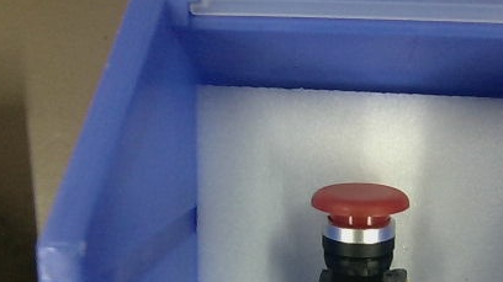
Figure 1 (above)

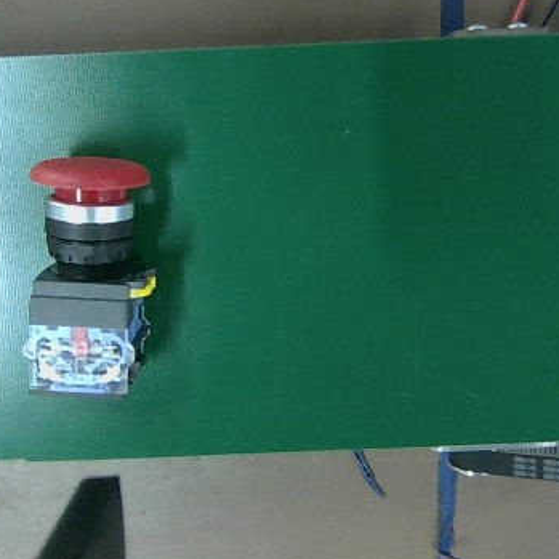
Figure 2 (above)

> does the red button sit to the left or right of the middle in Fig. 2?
left
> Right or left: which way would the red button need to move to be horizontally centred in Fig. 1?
left
